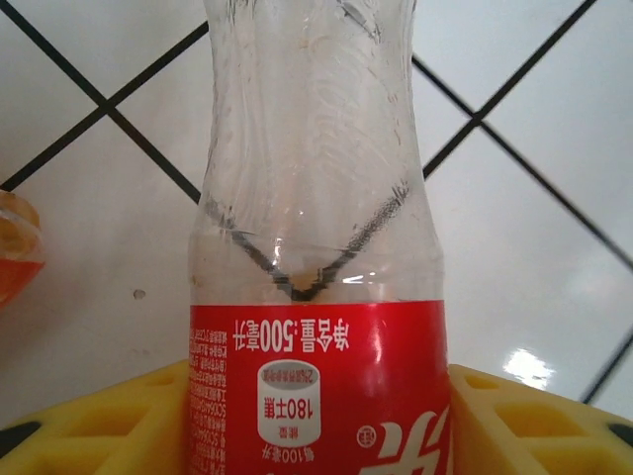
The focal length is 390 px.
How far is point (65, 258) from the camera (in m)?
0.131
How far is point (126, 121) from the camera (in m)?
0.141
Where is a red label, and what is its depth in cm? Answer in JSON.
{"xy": [304, 390], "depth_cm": 6.3}
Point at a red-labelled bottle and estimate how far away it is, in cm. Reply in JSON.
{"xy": [319, 376], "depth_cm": 6.3}
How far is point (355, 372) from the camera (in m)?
0.064
